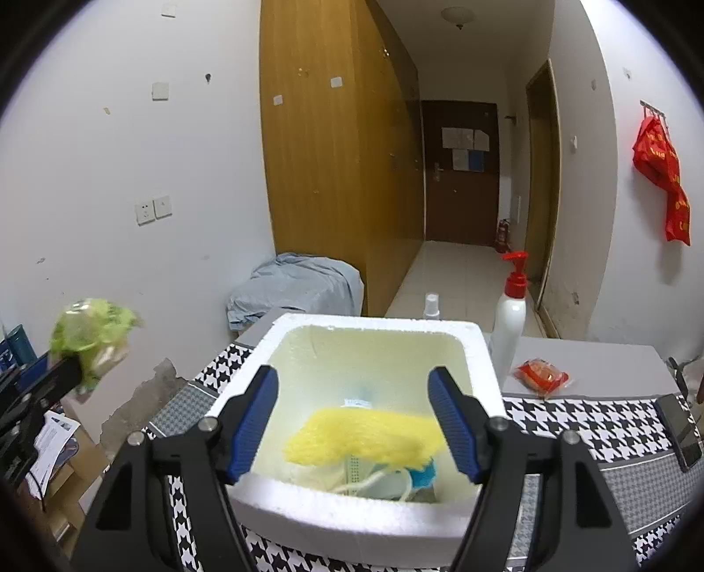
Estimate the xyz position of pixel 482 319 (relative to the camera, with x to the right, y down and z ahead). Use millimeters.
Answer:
(980, 148, 1877)

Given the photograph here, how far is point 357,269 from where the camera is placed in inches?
56.48

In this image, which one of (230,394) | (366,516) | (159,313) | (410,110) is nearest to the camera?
(366,516)

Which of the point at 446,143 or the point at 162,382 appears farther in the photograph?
the point at 446,143

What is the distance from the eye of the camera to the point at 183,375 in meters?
1.045

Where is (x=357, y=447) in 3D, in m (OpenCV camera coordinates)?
(0.003, 0.081, 0.132)

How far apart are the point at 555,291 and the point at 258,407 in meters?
2.067

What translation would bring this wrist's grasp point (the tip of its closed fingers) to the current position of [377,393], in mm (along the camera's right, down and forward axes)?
(22, 51, 113)

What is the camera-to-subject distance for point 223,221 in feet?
3.905

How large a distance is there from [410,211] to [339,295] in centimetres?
169.4

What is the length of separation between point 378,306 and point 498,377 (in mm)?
1493

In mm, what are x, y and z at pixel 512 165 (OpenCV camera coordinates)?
(2050, -1719, 2703)

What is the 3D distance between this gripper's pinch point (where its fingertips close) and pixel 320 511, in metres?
0.069

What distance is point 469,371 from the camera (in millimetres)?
165

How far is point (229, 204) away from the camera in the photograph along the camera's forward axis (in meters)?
1.199

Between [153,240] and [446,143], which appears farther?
[446,143]

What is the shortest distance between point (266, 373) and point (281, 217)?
61.02 inches

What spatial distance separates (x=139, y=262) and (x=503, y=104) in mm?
4067

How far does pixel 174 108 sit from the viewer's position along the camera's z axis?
74.1 centimetres

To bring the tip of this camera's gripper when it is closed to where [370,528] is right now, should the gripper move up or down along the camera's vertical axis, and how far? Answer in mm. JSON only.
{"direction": "down", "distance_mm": 58}

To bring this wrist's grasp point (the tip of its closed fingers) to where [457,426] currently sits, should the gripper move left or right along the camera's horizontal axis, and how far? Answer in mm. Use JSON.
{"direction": "right", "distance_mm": 34}

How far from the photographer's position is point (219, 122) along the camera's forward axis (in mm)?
996

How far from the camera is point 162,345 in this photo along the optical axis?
0.934 meters

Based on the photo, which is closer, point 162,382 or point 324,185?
point 162,382

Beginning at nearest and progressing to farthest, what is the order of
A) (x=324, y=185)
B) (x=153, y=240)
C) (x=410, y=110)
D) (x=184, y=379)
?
(x=153, y=240)
(x=184, y=379)
(x=324, y=185)
(x=410, y=110)

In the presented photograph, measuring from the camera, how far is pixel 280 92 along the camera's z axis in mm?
1140

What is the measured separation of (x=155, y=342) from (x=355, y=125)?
1.345 m
